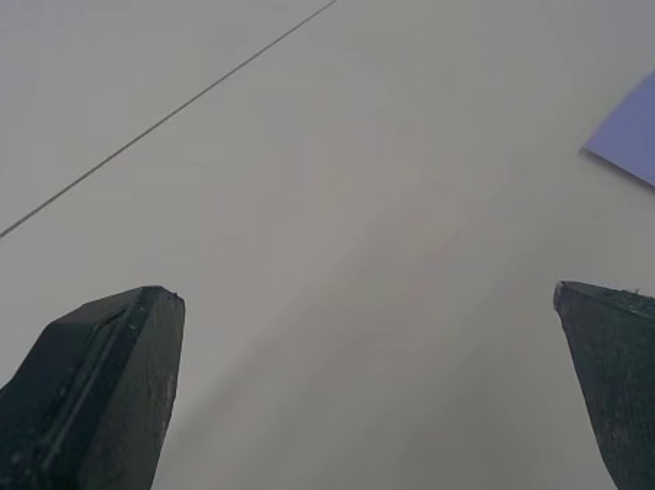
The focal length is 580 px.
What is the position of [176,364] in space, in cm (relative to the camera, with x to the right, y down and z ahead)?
(-2.6, 2.1, 9.9)

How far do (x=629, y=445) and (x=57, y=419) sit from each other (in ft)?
0.240

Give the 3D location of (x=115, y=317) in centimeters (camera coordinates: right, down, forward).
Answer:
(-2.8, 1.0, 7.5)

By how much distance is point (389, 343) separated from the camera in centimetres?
17.1

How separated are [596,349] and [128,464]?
0.070 metres

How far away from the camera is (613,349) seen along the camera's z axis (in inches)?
3.27

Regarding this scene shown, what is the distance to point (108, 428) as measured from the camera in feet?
0.205

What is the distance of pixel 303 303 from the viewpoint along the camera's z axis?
18.5 centimetres

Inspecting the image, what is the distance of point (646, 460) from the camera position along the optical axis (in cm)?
7.5

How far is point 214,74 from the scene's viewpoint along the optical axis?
25.7 cm

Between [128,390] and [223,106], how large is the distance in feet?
0.639

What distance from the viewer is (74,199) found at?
0.720 ft

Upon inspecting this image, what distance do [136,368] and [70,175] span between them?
177 millimetres

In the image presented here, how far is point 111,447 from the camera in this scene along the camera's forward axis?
0.063 meters

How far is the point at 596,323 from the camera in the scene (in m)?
0.089

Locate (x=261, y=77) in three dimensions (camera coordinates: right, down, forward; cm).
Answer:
(-3.0, -7.5, 25.8)

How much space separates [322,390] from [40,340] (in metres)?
0.105
